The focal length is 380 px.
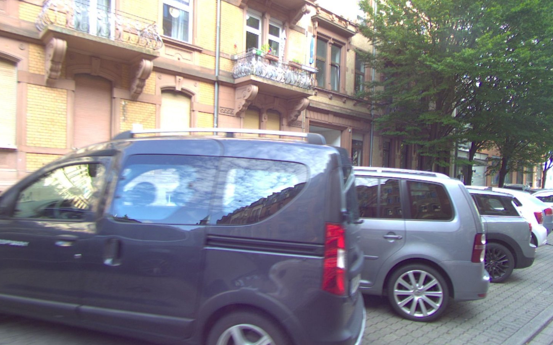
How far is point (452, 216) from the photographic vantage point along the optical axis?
14.1ft

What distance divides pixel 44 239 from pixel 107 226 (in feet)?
1.86

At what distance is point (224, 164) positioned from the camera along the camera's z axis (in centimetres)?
272

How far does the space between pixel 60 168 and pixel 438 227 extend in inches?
151

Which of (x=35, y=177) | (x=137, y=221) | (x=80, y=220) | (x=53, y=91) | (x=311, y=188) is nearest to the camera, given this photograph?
(x=311, y=188)

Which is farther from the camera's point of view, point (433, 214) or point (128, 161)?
point (433, 214)

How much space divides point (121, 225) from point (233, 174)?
934mm

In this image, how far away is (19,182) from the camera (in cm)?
318

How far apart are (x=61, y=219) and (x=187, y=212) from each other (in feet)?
3.68

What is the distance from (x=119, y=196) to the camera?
9.27 ft

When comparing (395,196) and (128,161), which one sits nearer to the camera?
(128,161)

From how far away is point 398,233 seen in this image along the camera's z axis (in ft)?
14.2

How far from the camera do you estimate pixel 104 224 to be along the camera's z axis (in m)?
2.80

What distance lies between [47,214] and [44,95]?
8.09 meters

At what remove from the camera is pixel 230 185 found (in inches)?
101

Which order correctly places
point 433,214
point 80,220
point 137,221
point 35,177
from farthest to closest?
point 433,214 → point 35,177 → point 80,220 → point 137,221

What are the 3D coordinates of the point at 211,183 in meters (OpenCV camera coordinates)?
(-0.46, 0.08, 2.65)

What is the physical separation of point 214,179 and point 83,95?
971cm

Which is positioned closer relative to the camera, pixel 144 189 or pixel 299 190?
pixel 299 190

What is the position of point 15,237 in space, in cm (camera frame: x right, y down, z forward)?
(-217, 52, 299)

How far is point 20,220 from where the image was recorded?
3.06 meters

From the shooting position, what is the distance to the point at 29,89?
9535 millimetres

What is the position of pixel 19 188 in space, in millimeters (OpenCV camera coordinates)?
(-2215, 133, 3105)
